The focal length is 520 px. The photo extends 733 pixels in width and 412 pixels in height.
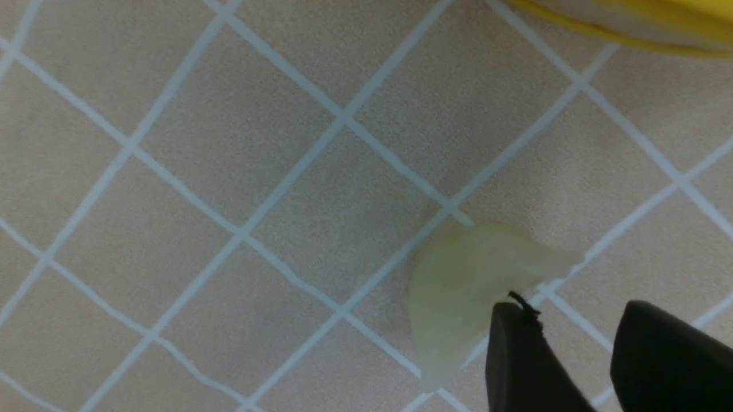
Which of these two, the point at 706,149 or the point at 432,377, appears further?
the point at 432,377

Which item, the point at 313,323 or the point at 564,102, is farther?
the point at 313,323

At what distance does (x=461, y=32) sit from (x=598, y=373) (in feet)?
0.368

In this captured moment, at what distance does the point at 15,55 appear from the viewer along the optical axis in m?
0.146

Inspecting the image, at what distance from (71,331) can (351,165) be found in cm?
11.0

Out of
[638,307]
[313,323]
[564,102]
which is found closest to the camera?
[638,307]

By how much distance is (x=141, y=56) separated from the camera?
0.144 metres

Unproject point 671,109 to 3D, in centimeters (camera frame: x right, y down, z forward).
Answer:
(8.0, -2.7, 13.8)

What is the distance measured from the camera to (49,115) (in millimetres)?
151

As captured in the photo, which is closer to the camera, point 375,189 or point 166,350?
point 375,189

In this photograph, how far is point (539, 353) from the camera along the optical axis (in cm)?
9.4

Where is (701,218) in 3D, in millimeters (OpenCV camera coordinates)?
(93, 2, 146)

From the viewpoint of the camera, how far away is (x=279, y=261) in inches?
6.28

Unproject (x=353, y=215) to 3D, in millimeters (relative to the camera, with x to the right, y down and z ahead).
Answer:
(-5, 1, 153)

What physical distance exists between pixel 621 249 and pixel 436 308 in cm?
5.6

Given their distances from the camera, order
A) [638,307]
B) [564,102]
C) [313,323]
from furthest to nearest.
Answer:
[313,323] → [564,102] → [638,307]

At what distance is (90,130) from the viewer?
15.1 cm

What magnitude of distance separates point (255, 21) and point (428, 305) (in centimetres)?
9.5

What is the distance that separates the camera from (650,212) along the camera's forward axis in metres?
0.147

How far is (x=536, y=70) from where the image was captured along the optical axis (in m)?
0.137

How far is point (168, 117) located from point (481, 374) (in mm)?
122

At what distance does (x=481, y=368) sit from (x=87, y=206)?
13.1cm

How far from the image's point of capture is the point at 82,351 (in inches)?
6.86
